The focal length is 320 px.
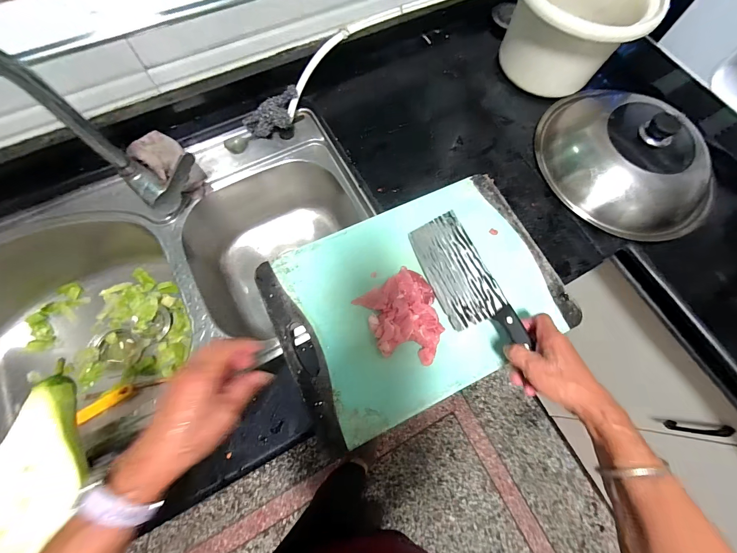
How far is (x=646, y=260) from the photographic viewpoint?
53.7 centimetres

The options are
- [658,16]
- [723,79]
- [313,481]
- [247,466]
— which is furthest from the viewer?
[313,481]

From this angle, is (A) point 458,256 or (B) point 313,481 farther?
(B) point 313,481

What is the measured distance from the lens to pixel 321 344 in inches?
18.39

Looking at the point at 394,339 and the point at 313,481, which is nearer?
the point at 394,339

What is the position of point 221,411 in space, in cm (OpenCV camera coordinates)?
(-14.3, 13.1, 31.0)

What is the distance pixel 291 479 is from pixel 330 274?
36.32 inches

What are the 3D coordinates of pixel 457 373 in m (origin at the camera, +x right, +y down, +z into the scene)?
(0.127, 0.138, 0.456)

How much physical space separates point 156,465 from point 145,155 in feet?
1.59

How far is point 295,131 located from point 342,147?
111 mm

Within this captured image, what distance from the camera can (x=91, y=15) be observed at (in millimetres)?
455

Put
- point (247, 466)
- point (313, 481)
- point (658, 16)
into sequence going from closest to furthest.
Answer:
point (247, 466) < point (658, 16) < point (313, 481)

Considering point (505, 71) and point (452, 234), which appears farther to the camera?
point (505, 71)

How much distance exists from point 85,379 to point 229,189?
478 mm

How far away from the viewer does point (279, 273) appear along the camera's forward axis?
49.4 centimetres

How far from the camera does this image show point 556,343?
38.0 centimetres

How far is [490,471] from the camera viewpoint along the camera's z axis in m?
1.12

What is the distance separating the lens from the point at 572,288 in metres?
0.80

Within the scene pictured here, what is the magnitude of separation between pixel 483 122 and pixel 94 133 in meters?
0.62

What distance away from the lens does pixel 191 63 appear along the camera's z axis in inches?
21.03

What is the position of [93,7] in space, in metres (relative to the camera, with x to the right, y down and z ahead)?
(-0.388, -0.381, 0.452)

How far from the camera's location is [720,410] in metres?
0.55

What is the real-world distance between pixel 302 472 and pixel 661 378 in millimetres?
1041
